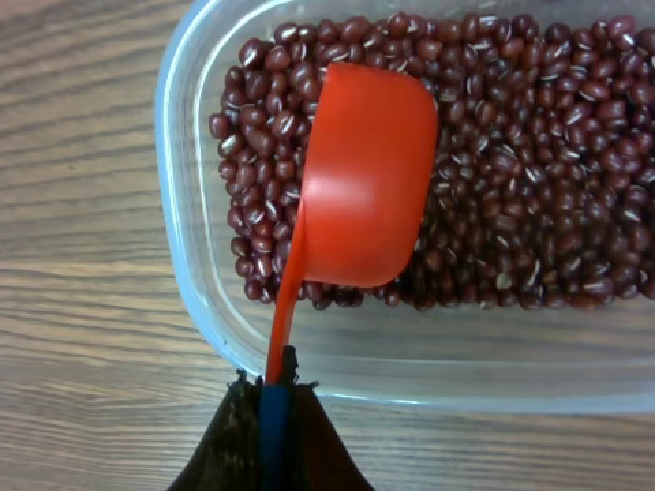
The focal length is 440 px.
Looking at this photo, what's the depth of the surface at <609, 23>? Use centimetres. 13.8 cm
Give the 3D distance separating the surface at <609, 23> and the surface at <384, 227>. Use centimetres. 9.7 cm
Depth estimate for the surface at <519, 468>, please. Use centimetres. 20.5 cm
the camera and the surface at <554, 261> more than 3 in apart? yes
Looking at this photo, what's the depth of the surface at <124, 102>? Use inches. 7.2 in
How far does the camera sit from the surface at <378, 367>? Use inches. 7.9 in
